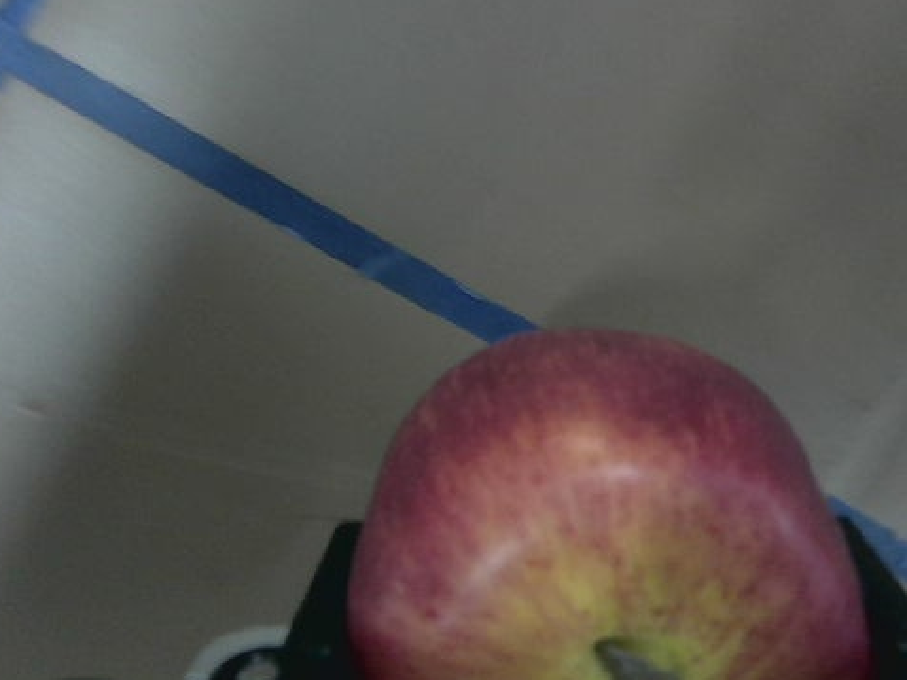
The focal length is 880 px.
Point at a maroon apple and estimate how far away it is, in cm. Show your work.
Location: (599, 514)
Edges: (370, 509), (826, 509)
Size in the image = 826 - 370 = 456 px
Real size ~ 7.9 cm
Distance from the camera = focal length * real size / size in the image = 880 * 7.9 / 456 = 15.2 cm
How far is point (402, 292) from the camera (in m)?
0.198
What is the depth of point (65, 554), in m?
0.198
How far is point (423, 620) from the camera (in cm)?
14.0
